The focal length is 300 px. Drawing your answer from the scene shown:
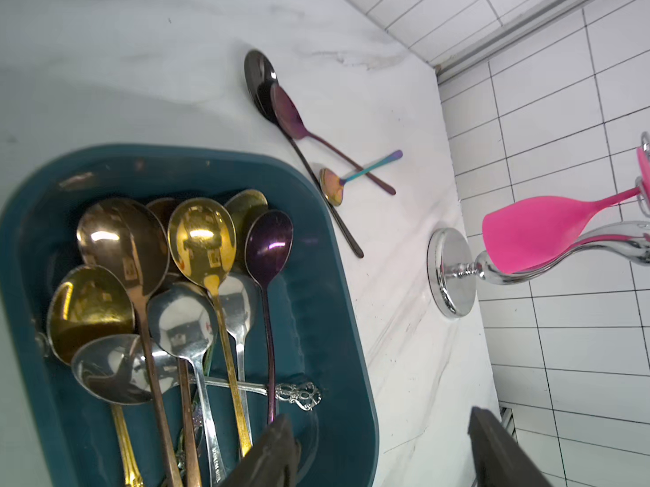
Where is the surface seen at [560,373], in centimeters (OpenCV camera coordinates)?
(46.3, 24.0, 51.2)

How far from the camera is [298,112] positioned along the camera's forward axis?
322 mm

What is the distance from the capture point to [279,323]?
252mm

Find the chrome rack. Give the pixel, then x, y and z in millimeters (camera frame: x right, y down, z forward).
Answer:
(452, 271), at (209, 44, 460)

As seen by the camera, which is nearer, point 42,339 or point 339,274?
point 42,339

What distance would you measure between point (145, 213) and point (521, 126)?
60.8 centimetres

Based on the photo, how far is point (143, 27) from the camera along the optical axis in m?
0.235

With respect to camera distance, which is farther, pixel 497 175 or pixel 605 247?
pixel 497 175

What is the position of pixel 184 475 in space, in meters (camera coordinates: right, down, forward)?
(-0.079, 0.126, 0.186)

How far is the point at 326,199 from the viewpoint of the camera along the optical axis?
31.6 cm

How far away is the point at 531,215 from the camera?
0.291 metres

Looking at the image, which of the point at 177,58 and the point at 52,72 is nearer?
the point at 52,72

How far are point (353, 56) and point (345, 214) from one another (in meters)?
0.210

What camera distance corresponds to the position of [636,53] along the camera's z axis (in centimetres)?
39.9

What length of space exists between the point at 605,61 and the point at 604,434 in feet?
2.042

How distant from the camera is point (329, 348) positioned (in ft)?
0.779

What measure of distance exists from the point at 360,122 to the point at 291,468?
374mm

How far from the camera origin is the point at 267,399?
227mm
